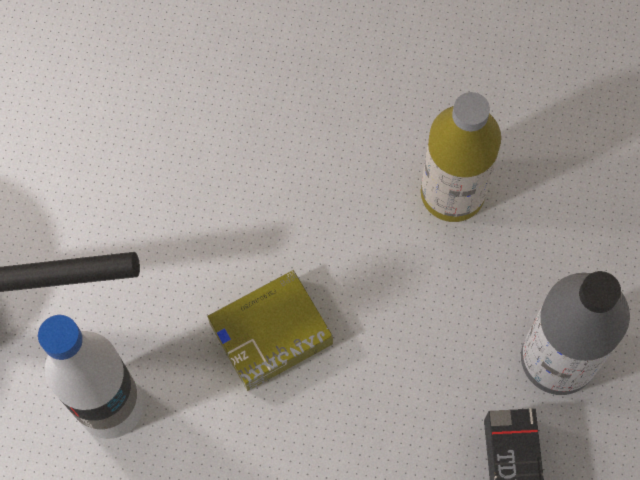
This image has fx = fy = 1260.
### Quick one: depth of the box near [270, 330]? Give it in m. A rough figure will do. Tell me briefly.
1.14 m.

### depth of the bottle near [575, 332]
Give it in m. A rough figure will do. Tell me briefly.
Its depth is about 1.00 m.

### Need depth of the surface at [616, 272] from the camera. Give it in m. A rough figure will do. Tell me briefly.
The camera is 1.18 m from the surface at [616, 272].

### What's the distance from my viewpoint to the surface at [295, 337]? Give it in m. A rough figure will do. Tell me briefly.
The depth is 1.13 m.

